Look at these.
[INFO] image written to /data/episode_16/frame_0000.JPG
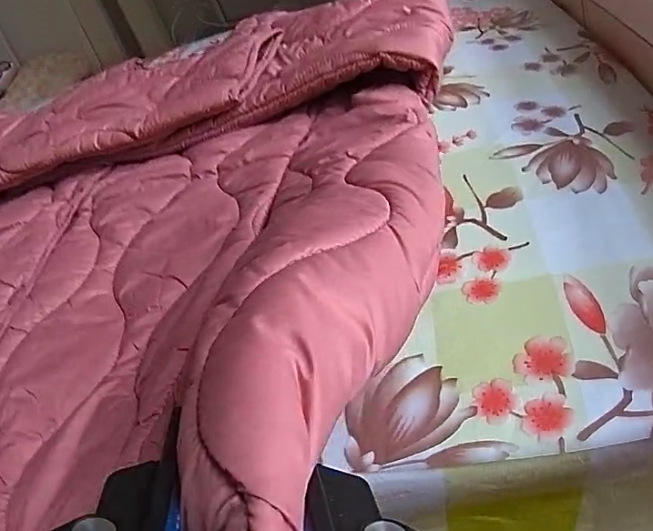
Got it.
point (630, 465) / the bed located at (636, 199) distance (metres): 0.126
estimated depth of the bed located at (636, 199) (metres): 0.225
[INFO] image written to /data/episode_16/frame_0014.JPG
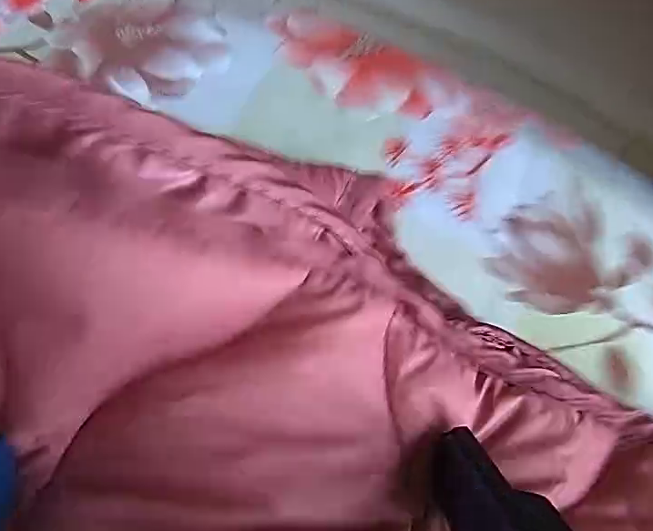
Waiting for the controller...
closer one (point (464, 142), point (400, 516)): point (400, 516)
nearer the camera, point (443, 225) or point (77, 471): point (77, 471)
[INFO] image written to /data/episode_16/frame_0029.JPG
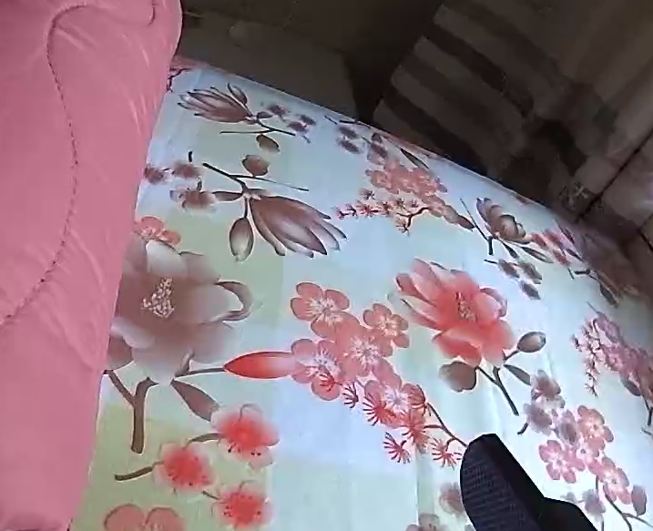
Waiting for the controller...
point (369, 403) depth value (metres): 0.197
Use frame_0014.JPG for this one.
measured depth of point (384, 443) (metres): 0.129
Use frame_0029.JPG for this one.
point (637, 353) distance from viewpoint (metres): 0.339
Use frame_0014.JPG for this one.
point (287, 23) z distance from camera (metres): 0.234
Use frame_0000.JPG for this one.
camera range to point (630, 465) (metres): 0.149
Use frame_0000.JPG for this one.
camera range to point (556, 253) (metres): 0.215
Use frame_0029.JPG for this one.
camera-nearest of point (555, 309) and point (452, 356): point (452, 356)
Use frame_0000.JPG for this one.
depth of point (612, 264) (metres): 0.202
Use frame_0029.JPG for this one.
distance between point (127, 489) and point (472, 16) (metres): 0.788
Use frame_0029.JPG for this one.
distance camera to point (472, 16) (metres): 0.743
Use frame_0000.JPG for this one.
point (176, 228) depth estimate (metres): 0.239
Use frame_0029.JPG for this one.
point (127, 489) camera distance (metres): 0.134
